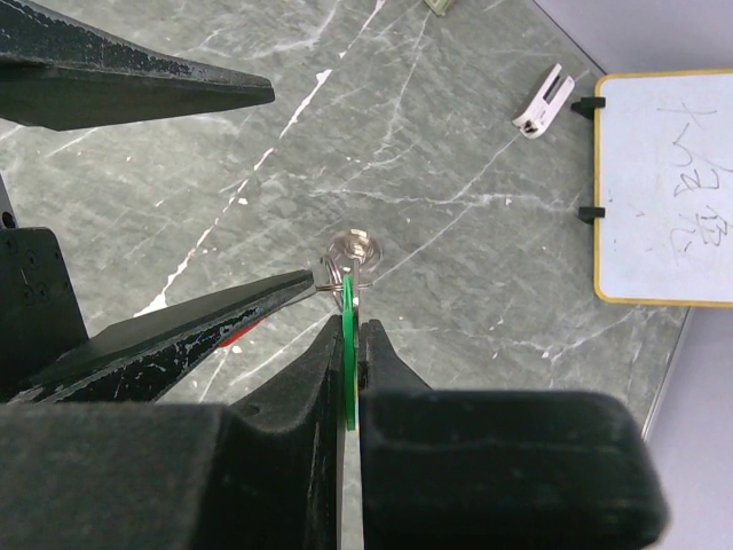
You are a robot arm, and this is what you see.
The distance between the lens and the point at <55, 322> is 136 millimetres.
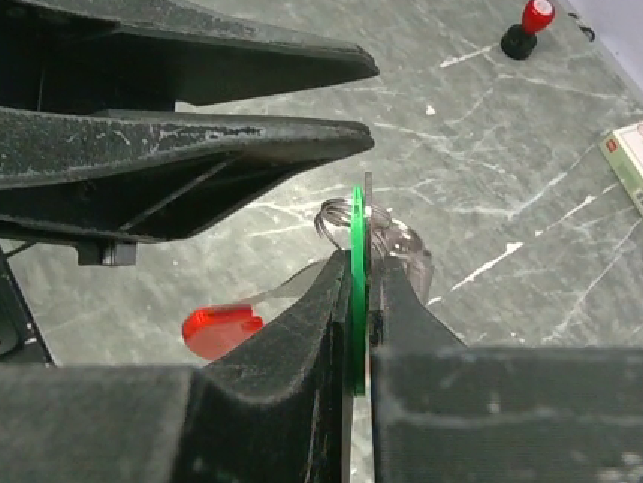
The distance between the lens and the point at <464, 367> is 34 millimetres.
